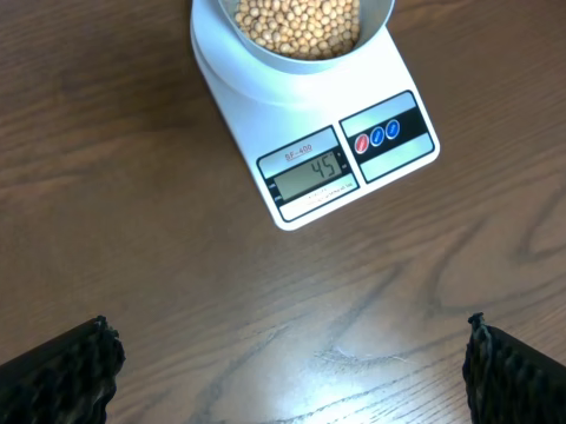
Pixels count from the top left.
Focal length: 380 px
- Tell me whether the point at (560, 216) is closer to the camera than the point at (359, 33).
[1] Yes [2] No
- [2] No
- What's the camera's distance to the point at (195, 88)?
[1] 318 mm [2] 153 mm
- [1] 318 mm
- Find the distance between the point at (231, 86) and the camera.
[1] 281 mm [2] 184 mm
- [1] 281 mm
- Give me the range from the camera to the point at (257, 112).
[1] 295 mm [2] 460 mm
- [1] 295 mm
